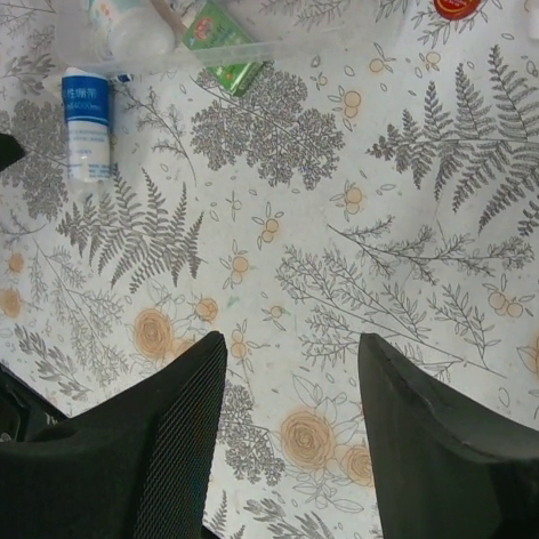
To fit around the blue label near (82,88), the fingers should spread 0.031 meters.
